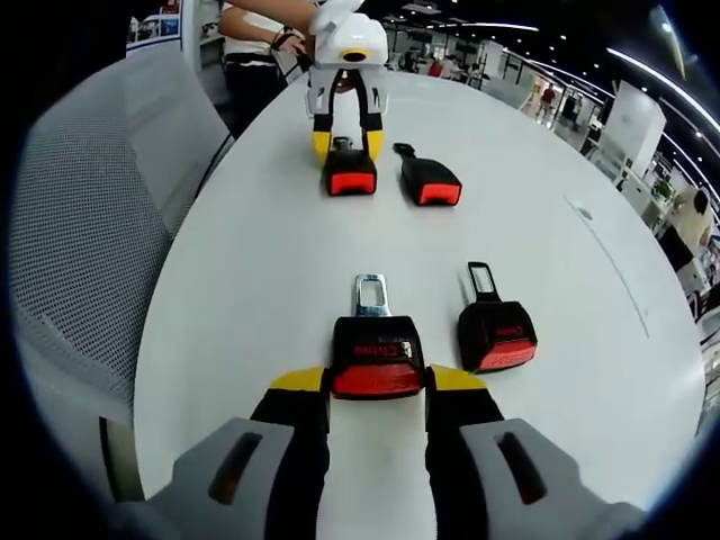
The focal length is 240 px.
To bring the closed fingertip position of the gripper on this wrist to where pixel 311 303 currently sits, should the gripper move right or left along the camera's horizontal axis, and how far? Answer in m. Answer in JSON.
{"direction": "left", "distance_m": 0.047}

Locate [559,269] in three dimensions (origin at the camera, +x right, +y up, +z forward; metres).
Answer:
(0.225, -0.001, 0.221)

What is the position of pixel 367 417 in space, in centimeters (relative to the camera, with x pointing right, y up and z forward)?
(-0.2, -9.0, 12.4)

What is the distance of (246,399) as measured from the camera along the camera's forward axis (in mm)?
119

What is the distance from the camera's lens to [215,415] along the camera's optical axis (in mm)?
108

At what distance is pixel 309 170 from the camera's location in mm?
284

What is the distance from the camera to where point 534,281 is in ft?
0.667

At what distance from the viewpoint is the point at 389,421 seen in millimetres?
123

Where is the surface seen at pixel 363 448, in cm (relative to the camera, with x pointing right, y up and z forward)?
(-0.4, -10.5, 11.1)

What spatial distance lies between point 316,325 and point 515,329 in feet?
0.444

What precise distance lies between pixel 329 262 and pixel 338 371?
100mm

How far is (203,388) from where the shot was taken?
11.6 cm

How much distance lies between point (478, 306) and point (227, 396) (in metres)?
0.179

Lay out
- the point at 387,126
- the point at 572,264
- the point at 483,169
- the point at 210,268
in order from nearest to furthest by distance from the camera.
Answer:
1. the point at 210,268
2. the point at 572,264
3. the point at 483,169
4. the point at 387,126

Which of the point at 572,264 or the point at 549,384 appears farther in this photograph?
the point at 572,264

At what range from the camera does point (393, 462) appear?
0.106 metres

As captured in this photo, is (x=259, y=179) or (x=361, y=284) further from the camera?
(x=259, y=179)

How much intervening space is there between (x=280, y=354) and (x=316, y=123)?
241mm

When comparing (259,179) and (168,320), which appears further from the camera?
(259,179)

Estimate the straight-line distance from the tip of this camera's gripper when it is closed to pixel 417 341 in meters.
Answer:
0.031

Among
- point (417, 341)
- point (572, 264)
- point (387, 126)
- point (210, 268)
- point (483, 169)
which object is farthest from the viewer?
point (387, 126)

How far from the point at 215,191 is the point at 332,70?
0.206 meters

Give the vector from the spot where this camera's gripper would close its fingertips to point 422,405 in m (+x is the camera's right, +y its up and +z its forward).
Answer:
(0.028, -0.024, 0.005)

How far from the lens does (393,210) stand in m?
0.243

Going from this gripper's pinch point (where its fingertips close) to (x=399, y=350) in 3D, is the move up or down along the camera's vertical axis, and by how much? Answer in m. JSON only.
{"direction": "up", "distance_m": 0.019}

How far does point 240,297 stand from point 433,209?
0.691 ft

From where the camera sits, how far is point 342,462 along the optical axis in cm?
10.4
